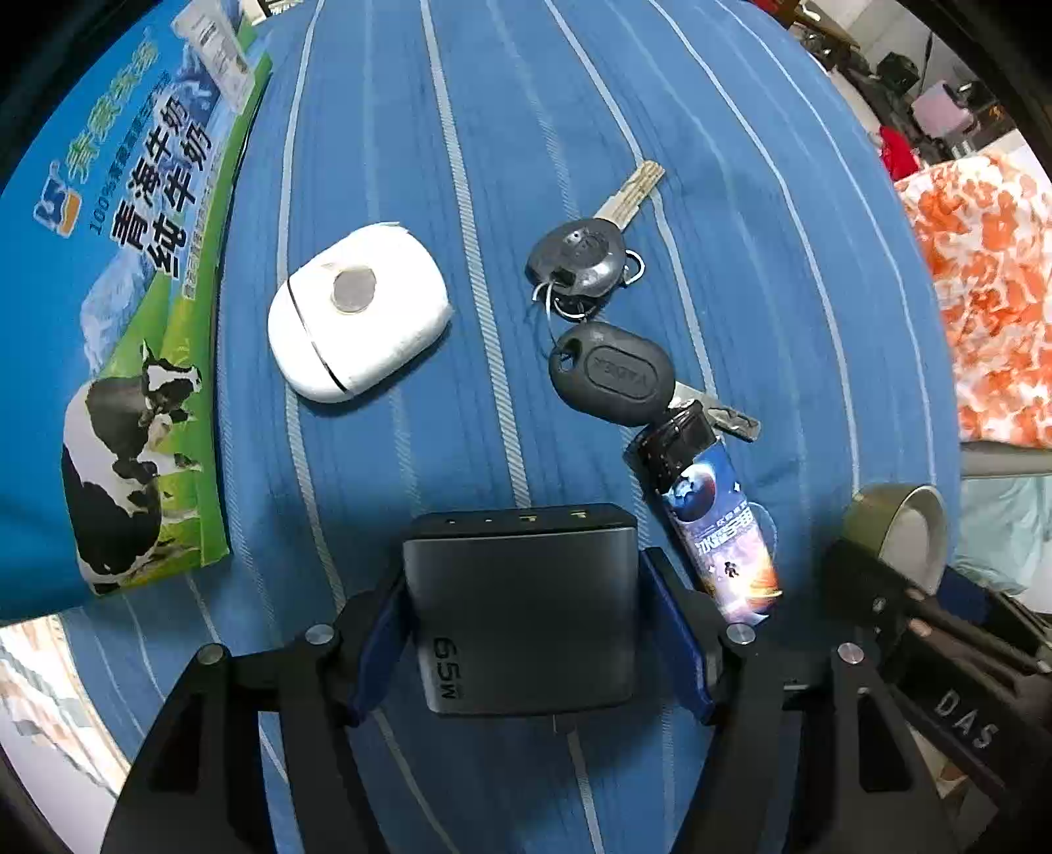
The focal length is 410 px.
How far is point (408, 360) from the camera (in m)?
0.126
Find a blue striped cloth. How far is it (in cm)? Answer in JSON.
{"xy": [487, 123], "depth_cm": 13.5}
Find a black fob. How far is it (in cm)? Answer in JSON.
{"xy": [608, 372], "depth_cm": 12.7}
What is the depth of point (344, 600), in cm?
13.3
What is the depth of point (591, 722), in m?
0.136
